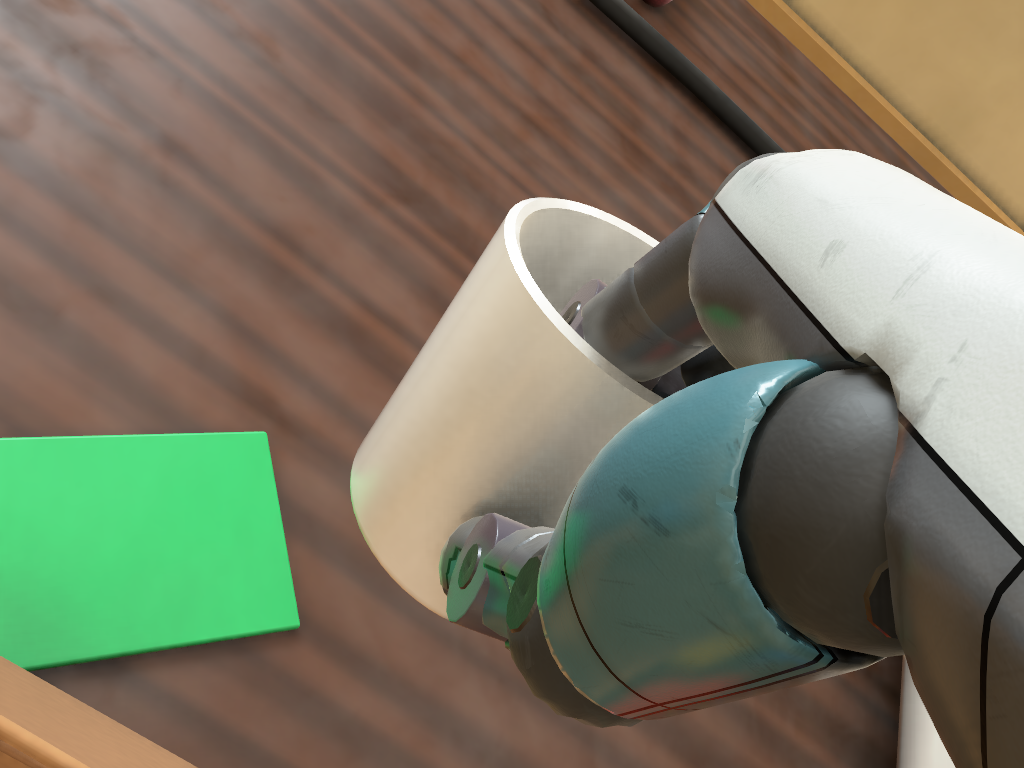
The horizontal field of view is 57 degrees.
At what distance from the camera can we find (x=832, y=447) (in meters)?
0.09

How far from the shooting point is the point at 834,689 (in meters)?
0.50

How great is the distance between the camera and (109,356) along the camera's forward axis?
361mm

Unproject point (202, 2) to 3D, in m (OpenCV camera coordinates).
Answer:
(-0.153, -0.189, 0.467)

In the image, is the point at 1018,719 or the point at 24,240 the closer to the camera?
the point at 1018,719

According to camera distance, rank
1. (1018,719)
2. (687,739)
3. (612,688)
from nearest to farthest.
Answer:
(1018,719)
(612,688)
(687,739)

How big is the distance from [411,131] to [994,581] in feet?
1.55

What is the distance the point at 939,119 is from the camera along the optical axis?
8.350 feet

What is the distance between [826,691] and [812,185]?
0.43 m

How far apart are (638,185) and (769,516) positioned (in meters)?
0.53

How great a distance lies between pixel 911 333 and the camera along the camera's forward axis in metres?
0.09

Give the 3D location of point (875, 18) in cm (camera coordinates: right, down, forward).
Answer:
(93.2, -93.7, 241.7)

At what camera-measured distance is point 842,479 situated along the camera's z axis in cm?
9.1

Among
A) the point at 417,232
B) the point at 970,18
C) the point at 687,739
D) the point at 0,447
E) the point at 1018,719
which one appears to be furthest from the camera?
the point at 970,18

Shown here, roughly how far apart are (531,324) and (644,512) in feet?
0.31

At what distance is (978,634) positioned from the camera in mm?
75

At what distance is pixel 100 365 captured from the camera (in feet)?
1.17

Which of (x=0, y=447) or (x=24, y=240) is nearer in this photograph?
(x=0, y=447)

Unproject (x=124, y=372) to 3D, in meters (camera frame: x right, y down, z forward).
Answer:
(-0.149, -0.004, 0.362)

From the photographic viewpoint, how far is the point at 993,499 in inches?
3.05

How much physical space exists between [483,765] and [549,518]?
0.657 feet

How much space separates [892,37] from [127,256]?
8.183 ft

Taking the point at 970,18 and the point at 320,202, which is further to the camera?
the point at 970,18
